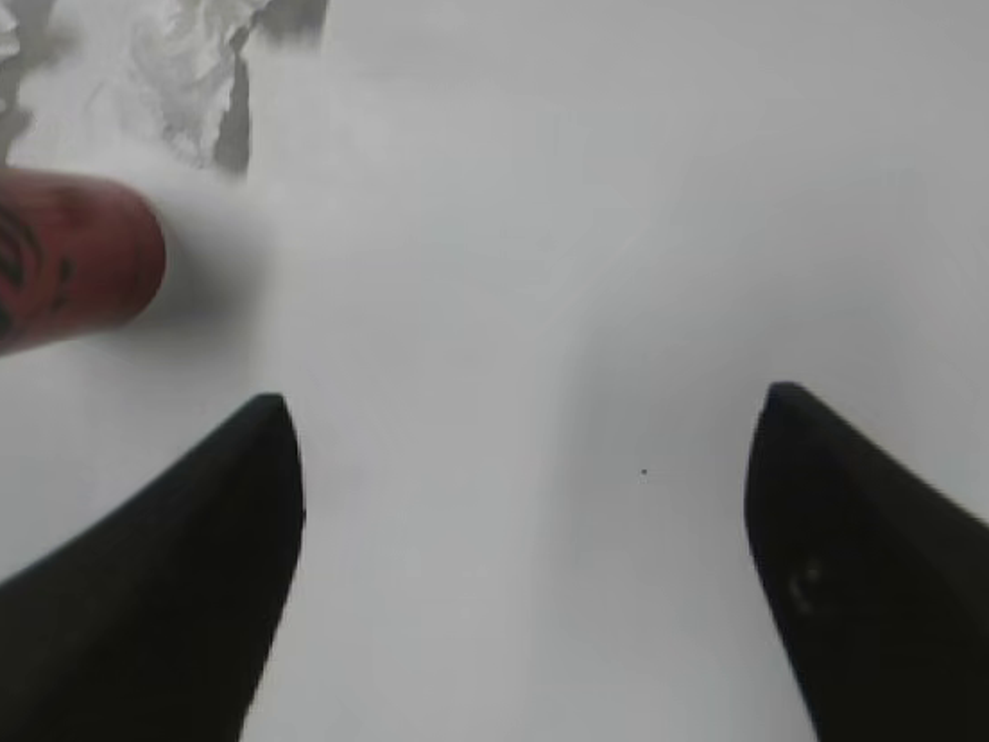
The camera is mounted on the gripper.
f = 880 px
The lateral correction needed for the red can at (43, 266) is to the left.
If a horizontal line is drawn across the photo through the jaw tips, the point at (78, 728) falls below it.
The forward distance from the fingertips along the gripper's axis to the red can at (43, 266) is 0.11m.
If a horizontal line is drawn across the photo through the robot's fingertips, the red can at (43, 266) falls above it.
